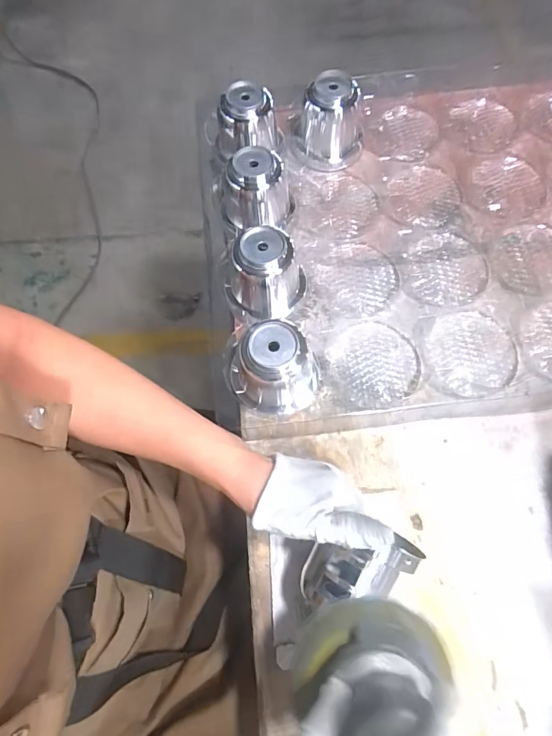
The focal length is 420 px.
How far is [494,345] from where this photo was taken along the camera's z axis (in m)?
0.455

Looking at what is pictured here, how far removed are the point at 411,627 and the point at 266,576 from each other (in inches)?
5.32

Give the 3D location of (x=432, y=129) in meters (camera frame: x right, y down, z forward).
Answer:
(0.212, -0.324, 0.566)

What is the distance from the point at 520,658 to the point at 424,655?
0.146m

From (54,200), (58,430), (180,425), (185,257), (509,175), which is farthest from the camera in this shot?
(54,200)

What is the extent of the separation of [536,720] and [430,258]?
0.447 m

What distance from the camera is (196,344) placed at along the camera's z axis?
4.148ft

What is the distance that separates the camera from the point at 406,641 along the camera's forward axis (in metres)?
0.284

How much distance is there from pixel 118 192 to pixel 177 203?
9.20 inches

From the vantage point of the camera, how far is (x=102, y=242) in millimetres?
1403

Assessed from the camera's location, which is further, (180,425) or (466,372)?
(466,372)

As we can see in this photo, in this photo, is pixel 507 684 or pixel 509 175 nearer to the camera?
pixel 507 684

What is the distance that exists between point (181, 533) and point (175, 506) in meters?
0.031

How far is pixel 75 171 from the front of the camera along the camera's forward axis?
1553mm

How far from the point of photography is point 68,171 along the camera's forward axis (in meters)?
1.552

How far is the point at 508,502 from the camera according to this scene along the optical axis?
40.3 cm

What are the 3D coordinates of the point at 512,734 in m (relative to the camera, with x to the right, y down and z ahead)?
(0.193, 0.299, 0.339)

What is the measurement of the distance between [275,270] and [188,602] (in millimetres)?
368

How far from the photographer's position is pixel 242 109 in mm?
478

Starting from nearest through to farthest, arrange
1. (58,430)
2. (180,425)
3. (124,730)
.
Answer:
(58,430) → (180,425) → (124,730)

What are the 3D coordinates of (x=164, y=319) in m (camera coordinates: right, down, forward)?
(-0.343, -0.150, 1.283)

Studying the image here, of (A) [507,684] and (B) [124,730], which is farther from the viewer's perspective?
(B) [124,730]

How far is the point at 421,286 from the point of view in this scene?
482 millimetres
